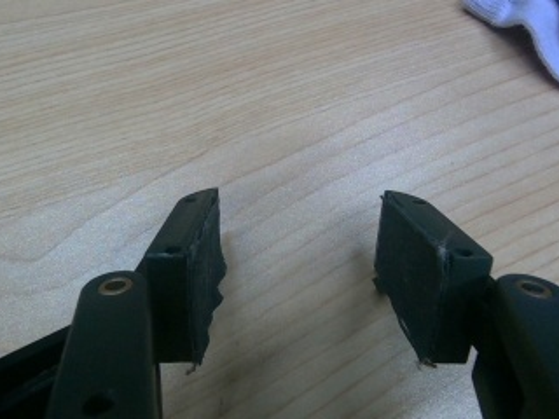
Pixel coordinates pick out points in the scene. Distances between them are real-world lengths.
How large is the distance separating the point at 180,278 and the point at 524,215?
10.7cm

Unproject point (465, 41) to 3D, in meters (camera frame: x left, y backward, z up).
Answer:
(-0.072, -0.149, 0.065)

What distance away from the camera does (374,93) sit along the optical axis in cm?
13.6

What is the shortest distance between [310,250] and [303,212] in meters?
0.012

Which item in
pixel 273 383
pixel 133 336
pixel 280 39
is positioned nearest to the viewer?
pixel 133 336

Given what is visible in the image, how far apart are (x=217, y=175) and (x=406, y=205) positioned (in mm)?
60

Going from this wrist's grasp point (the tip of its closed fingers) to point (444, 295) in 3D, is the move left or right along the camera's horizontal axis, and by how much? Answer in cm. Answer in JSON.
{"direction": "right", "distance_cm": 2.4}

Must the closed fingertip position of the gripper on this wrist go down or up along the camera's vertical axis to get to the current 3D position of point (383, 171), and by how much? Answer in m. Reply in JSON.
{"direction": "up", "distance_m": 0.020}

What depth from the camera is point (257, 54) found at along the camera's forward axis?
5.57 inches

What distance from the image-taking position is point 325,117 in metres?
0.131

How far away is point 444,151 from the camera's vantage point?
127 millimetres

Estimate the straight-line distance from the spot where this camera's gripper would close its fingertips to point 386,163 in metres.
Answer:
0.039

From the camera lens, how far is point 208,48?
0.142m

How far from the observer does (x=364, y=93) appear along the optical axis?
0.136 meters

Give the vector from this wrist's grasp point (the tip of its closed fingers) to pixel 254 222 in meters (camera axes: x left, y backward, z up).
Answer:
(0.013, 0.000, 0.004)

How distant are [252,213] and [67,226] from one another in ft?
0.183

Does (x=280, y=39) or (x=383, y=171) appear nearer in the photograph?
(x=383, y=171)

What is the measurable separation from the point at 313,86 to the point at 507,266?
8.5 cm

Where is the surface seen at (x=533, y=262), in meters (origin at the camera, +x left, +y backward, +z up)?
(-0.074, -0.112, -0.015)

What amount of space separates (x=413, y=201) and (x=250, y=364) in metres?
0.057

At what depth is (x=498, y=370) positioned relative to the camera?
0.063 meters

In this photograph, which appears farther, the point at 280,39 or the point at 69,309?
the point at 280,39

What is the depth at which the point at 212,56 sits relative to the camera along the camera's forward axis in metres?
0.141

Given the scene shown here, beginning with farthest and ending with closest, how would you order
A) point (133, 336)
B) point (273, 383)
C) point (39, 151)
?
point (39, 151) → point (273, 383) → point (133, 336)

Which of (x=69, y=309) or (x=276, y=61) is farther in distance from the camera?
(x=276, y=61)

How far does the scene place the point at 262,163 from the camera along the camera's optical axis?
12.3 cm

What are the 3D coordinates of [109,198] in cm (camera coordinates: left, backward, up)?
(5.3, -11.5, 0.4)
